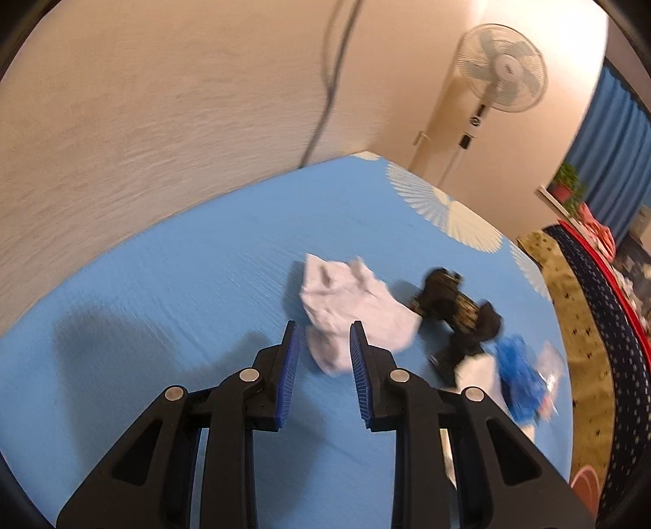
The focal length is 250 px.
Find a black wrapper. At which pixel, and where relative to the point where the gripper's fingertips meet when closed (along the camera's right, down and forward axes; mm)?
(455,305), offset (96, -6, 36)

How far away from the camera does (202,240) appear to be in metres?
0.173

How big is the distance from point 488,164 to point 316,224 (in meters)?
1.360

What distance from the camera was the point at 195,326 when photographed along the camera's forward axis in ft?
0.426

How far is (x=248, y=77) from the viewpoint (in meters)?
0.146

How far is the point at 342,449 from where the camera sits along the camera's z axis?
0.107 meters

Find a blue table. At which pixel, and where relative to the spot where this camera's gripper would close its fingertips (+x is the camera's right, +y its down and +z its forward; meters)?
[171,285], offset (-0.100, -0.023, 0.010)

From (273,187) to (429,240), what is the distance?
0.199m

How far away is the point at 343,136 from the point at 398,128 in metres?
0.368

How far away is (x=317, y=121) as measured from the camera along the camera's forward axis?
0.884ft

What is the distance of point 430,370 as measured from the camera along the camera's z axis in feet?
0.530

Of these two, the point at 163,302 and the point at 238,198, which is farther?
the point at 238,198

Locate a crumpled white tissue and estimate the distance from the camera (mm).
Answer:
(349, 305), 154 mm

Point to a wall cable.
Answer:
(331, 96)

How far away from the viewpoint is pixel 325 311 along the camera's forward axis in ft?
0.487

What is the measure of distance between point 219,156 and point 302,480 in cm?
23.1

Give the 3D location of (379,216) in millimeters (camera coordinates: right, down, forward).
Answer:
(65, -60, 294)

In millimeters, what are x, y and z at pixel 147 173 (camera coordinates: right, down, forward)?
(-121, -63, 130)

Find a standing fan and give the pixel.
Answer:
(500, 68)

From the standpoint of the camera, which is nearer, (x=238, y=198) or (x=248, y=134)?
(x=248, y=134)

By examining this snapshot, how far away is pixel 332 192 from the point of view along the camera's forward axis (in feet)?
0.949

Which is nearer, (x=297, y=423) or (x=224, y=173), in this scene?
(x=297, y=423)
